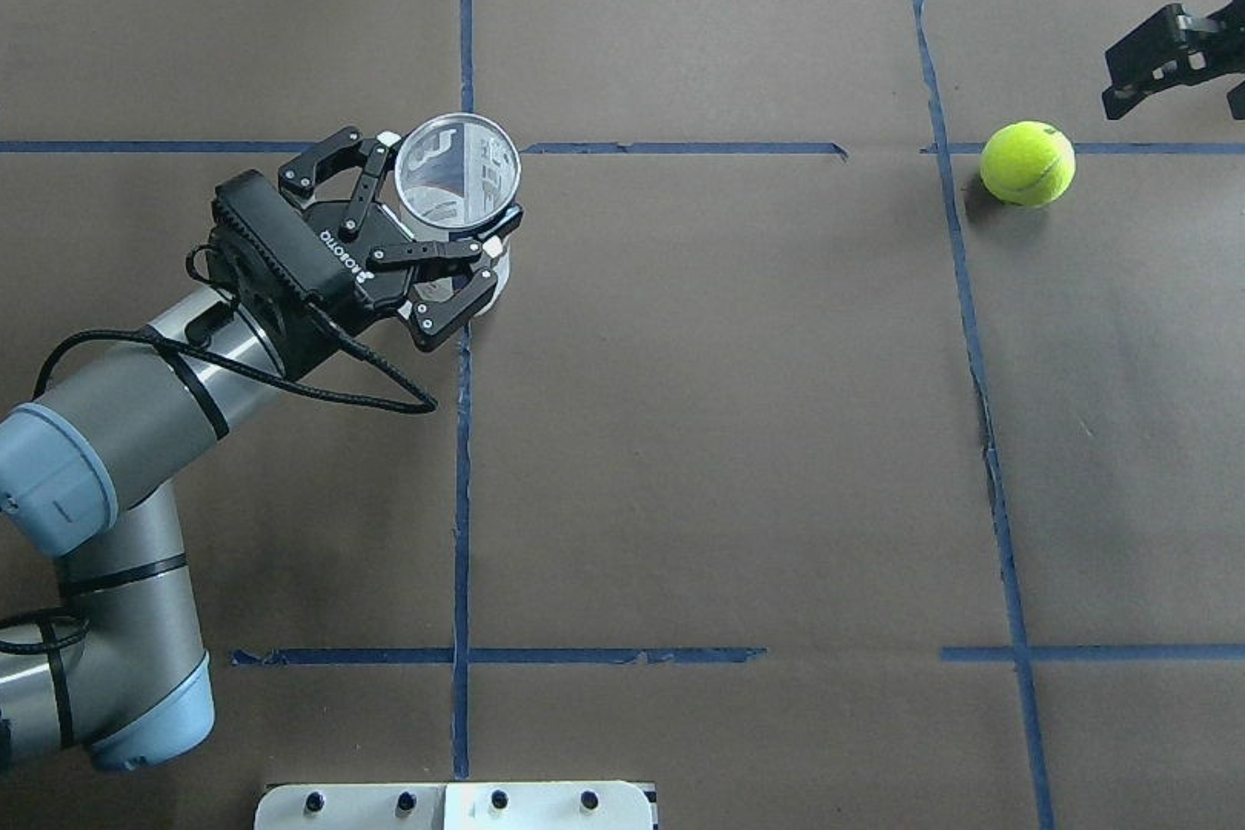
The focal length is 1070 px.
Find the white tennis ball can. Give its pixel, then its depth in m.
(457, 169), 0.745 m
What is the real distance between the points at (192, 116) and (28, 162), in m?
0.140
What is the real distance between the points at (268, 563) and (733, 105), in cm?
52.7
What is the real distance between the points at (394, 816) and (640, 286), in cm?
41.9
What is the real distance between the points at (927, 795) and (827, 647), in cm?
11.1
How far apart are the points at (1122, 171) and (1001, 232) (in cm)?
12.5
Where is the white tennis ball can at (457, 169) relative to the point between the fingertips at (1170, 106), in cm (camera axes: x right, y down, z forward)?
-49.0, 4.3, 0.6
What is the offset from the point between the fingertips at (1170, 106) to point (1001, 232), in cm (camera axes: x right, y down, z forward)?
-5.3, 8.1, 13.3
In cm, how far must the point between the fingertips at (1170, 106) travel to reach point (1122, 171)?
16.8
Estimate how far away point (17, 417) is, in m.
0.546
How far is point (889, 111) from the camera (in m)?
0.914
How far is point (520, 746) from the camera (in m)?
0.736
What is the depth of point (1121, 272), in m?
0.861
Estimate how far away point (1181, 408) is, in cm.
82.4
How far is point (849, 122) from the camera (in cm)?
90.8
